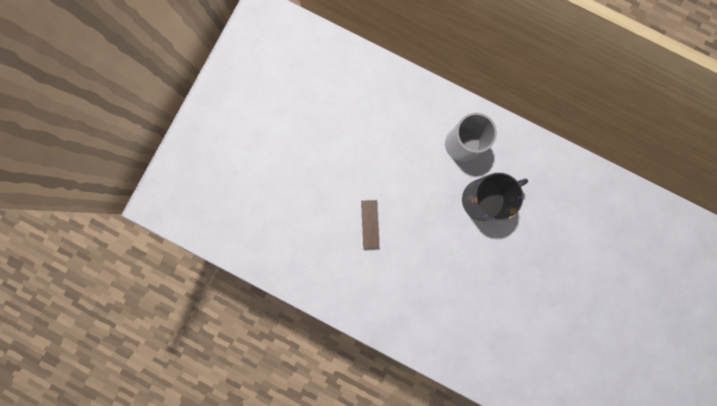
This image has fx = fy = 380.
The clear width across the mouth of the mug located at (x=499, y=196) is 9 cm.
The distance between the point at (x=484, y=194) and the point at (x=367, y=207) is 25 cm.
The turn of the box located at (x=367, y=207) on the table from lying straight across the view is 87 degrees.
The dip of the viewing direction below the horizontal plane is 87 degrees.
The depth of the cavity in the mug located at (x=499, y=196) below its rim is 9 cm.
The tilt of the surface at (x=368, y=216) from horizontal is 0 degrees.
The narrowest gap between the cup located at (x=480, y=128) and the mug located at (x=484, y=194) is 4 cm.
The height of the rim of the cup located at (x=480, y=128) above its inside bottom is 9 cm.
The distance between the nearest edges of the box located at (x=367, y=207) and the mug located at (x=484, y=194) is 18 cm.
